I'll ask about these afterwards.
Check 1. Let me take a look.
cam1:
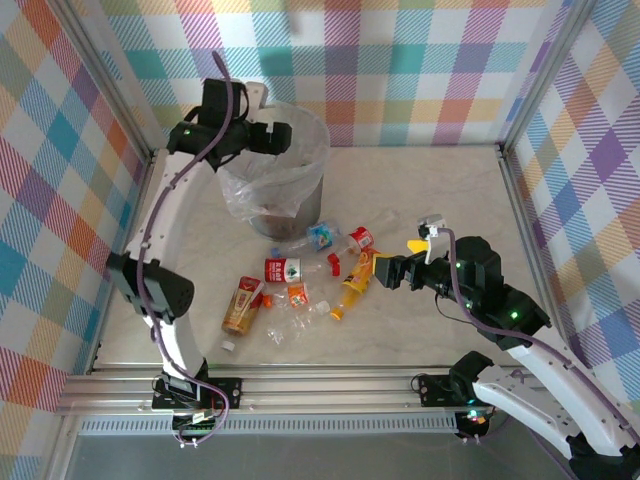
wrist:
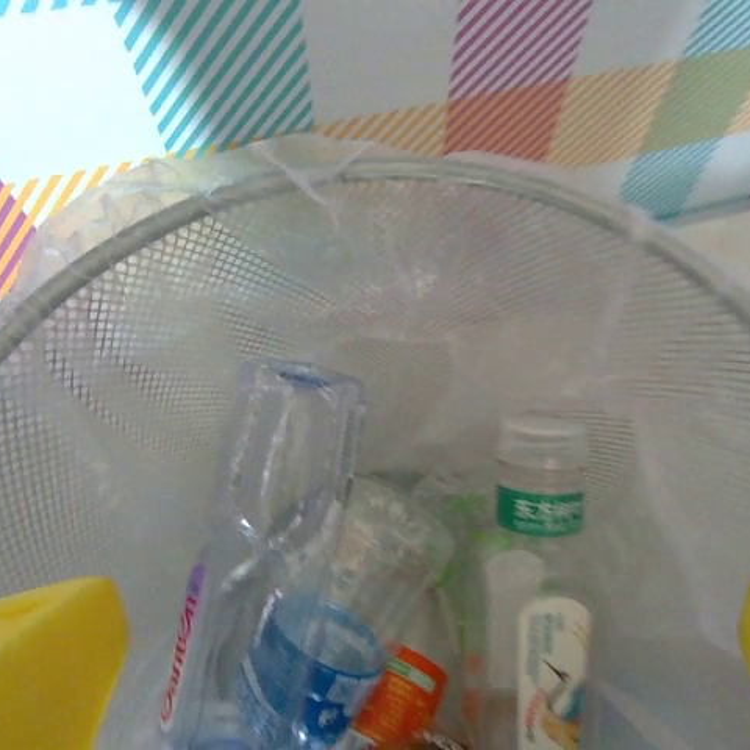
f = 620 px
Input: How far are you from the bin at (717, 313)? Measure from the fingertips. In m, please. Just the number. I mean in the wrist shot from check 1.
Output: 0.146
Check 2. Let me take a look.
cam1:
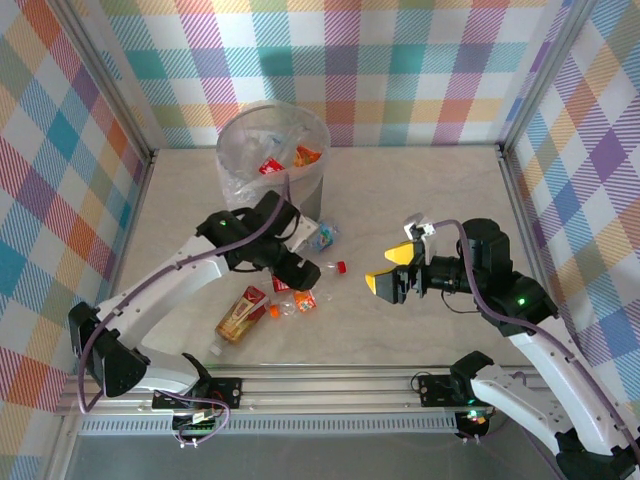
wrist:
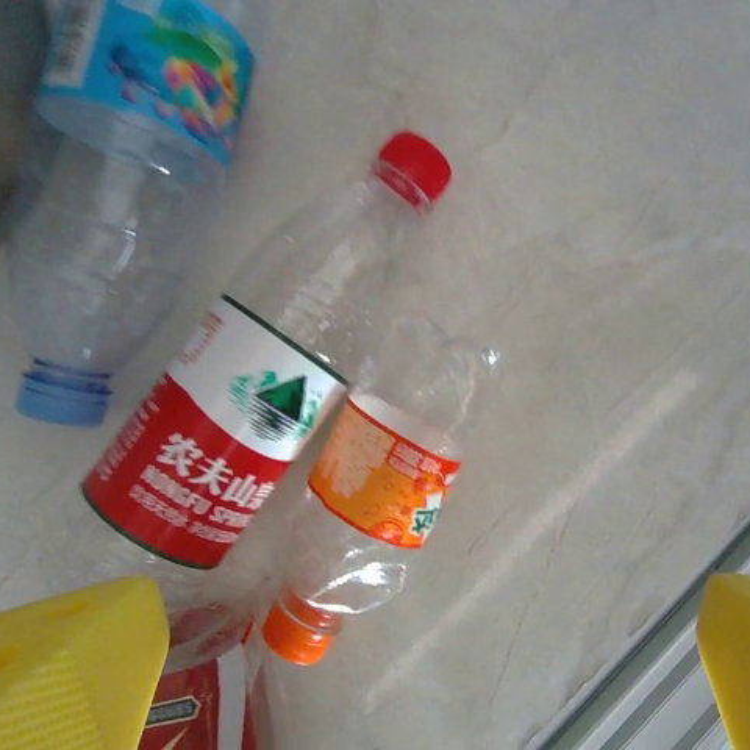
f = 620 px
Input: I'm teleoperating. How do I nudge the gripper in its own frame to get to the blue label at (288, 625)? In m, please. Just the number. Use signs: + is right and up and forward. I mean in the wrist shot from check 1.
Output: (-0.064, -0.152, 0.133)
